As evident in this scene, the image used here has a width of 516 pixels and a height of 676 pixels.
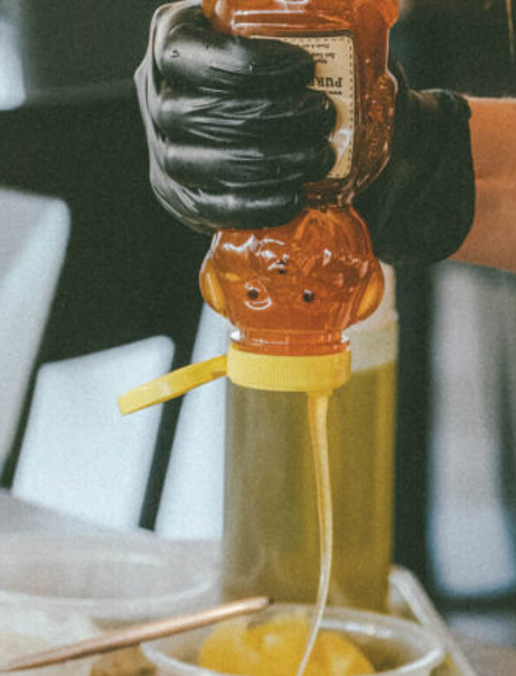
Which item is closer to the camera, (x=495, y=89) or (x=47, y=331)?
(x=47, y=331)

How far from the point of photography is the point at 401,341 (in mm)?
2770

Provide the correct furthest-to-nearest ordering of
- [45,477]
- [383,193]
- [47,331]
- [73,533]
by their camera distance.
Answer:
[45,477] > [47,331] > [73,533] > [383,193]

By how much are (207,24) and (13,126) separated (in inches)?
44.0

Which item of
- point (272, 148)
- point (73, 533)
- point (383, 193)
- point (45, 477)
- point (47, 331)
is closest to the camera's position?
point (272, 148)

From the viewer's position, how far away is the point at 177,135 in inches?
35.6

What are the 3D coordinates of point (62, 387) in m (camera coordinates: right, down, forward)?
(-0.36, 0.09, 3.92)

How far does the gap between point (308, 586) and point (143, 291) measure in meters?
0.79

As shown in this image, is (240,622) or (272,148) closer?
(272,148)

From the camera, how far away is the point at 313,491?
1111mm

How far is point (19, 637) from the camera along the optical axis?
41.3 inches

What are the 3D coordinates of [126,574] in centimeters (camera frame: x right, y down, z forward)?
(-7, 13, 116)

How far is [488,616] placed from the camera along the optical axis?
2.93 metres

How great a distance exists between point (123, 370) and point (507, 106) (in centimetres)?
280

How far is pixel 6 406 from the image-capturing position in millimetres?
1601

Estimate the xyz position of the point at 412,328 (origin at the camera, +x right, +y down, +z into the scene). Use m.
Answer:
(0.21, -0.01, 2.82)

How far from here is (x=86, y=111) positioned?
1.97m

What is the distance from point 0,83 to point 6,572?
16.3ft

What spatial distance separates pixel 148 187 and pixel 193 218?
1.01m

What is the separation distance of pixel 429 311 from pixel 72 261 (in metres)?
1.13

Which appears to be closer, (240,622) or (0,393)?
(240,622)

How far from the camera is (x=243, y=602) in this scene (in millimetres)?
1039

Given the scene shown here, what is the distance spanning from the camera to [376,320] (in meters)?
1.11
